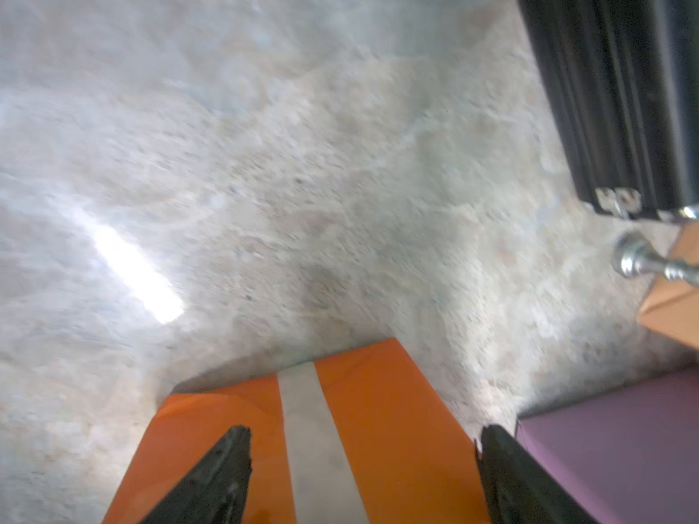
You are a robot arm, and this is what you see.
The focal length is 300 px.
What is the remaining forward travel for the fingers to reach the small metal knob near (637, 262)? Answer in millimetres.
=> About 130 millimetres
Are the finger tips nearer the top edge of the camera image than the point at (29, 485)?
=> Yes
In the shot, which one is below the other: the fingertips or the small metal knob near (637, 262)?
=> The fingertips
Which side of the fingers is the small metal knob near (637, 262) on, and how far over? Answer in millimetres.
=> Right 195 millimetres
